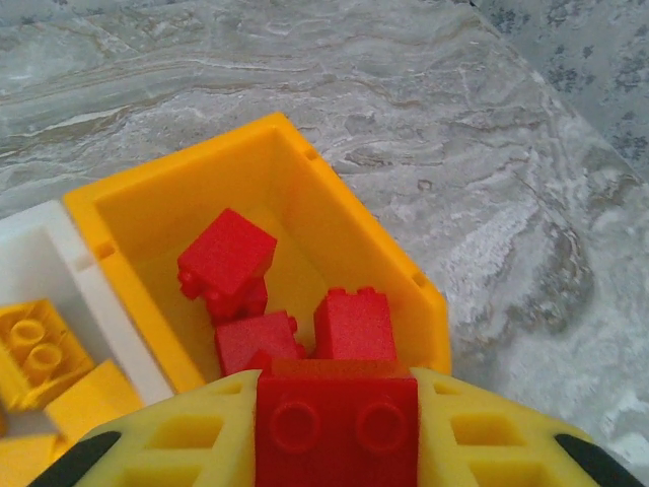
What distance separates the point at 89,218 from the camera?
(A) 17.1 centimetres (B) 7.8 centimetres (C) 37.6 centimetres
A

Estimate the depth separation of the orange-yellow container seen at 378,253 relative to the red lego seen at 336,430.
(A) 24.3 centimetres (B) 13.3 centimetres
B

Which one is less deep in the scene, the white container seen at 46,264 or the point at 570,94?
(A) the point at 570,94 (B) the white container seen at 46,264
B

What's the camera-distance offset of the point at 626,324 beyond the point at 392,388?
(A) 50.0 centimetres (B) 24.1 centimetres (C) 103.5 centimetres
B

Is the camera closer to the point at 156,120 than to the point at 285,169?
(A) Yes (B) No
B

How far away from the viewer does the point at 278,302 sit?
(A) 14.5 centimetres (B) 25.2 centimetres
B

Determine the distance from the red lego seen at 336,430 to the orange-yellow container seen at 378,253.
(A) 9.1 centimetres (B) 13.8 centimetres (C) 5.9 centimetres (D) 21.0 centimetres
B

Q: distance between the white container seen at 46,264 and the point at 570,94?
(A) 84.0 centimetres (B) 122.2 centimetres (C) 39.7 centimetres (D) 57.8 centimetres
D

